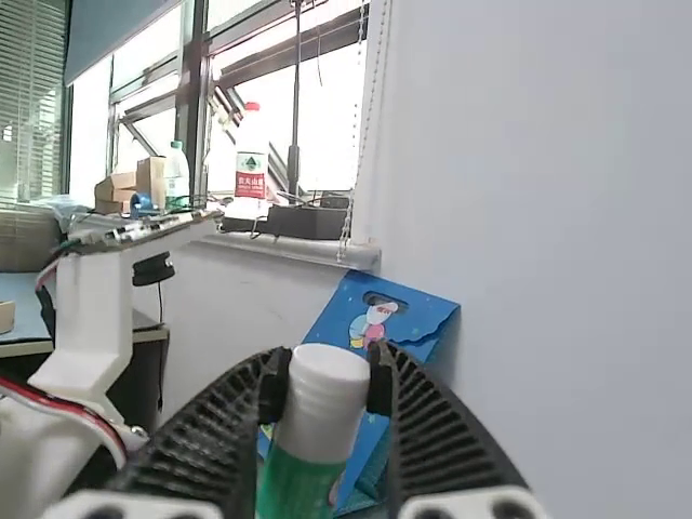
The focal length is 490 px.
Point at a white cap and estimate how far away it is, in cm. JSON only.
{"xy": [328, 375], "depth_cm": 11.7}
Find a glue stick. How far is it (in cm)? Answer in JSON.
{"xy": [314, 440], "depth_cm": 11.9}
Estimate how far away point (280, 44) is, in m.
1.285
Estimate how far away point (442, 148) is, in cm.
58.5
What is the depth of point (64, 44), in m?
3.015
